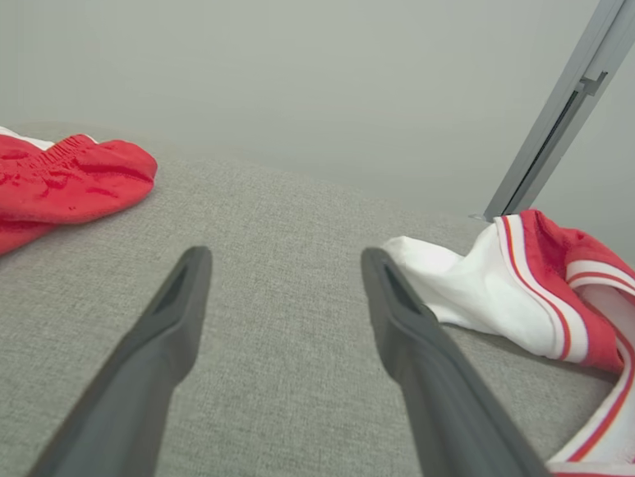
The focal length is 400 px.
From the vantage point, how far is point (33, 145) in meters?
0.280

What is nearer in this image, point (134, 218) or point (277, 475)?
point (277, 475)

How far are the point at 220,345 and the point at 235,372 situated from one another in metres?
0.017

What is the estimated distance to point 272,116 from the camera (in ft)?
2.184

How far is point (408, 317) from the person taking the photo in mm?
82

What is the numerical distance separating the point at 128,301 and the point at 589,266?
0.838 feet

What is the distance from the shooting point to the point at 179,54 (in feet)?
2.060

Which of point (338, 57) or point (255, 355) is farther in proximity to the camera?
point (338, 57)

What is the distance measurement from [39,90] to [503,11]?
0.774m

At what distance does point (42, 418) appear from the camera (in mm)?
149

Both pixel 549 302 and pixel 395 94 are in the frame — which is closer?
pixel 549 302

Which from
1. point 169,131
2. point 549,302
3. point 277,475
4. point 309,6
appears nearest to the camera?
point 277,475

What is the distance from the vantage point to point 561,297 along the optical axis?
0.232 meters

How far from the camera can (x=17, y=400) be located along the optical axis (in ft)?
0.498

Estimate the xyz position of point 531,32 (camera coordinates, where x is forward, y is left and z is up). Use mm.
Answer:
(555, -298, 287)

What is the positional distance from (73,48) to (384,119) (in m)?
0.535

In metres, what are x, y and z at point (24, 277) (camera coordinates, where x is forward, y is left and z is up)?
(0.200, 0.153, -0.021)

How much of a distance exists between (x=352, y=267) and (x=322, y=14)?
461 mm

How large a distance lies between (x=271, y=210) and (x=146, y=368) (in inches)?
9.81

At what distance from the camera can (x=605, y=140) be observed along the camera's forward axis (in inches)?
24.47

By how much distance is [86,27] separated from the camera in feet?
2.039

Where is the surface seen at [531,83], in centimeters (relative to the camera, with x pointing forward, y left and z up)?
(59.0, -31.4, 22.8)

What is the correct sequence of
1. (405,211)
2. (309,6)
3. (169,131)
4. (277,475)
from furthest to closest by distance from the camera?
1. (169,131)
2. (309,6)
3. (405,211)
4. (277,475)
